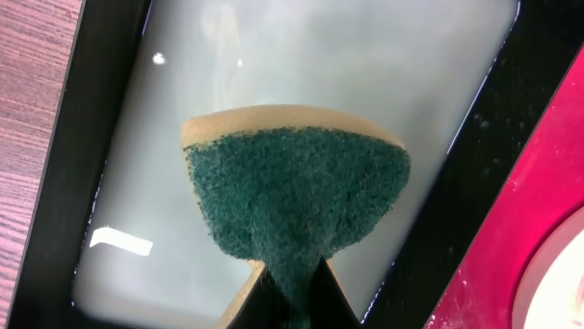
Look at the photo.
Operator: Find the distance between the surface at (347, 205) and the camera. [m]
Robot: 0.082
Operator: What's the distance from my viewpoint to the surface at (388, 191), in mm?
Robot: 86
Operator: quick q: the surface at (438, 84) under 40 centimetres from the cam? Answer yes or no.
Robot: yes
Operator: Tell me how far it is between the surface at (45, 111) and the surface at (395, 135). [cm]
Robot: 17.9
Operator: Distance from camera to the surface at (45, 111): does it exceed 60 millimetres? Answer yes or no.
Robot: yes
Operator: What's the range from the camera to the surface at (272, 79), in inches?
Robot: 6.2
